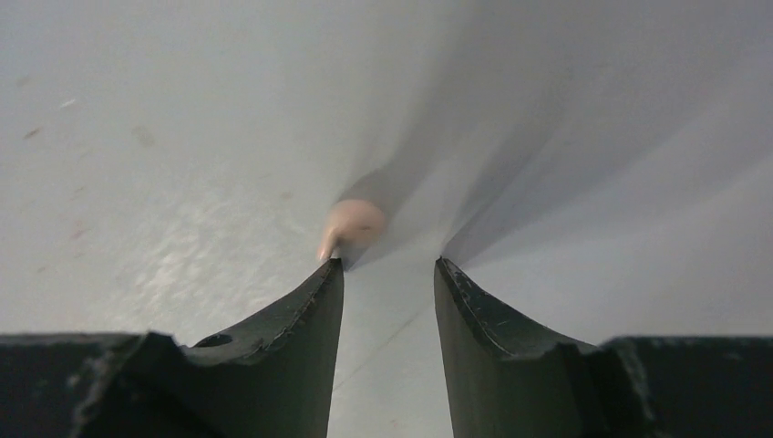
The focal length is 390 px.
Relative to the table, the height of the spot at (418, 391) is 0.0 cm.
